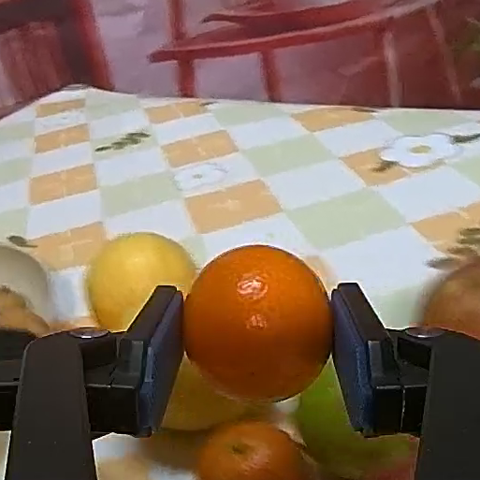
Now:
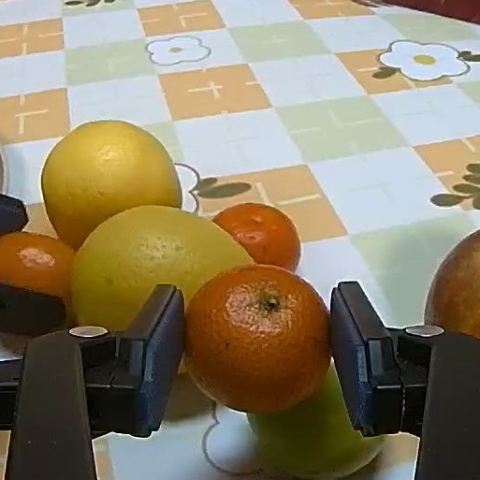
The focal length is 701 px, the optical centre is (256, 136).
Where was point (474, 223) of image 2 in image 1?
hidden
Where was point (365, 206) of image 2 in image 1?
[370, 278]
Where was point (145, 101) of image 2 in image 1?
[173, 221]
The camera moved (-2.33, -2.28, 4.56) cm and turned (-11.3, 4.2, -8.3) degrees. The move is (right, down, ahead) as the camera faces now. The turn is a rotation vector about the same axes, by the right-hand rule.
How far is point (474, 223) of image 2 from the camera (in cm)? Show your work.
In image 1: hidden, so can't triangulate
Depth by eye ≈ 29.8 cm
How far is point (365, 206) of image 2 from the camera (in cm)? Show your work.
In image 1: (370, 278)
Lens distortion: small
Corrected for the turn = (370, 278) rotated by (11.3, -4.2, 8.3) degrees = (305, 148)
Disparity in x = 305 − 365 = -60 px
Pixels from centre = 305 − 256 = 49 px
Depth = (focal length × move right − pixels from centre × move ahead) / disparity = (701 × (-2.33) − 49 × 4.56) / (-60) = (-1633.33 − 223.44) / (-60) = -1856.77 / (-60) = 30.9 cm
